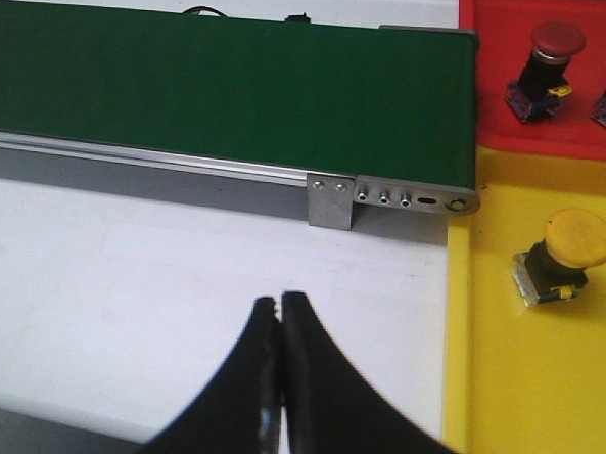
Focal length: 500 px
Moving the yellow button at [575, 233] away from the photo's centre by pulling: which side is the puller on, right or left?
Answer:
right
Between saying the yellow button at [575, 233] is on the photo's right and saying it is on the photo's left, which is accurate, the first or the second?
Answer:
the first
Which side edge of the frame is the yellow tray at [525, 367] farthest from: right or left?
Answer:
left
Taking the red button at [557, 39] as zero, is the gripper's sideways error toward the camera's right or left?
Answer:
left
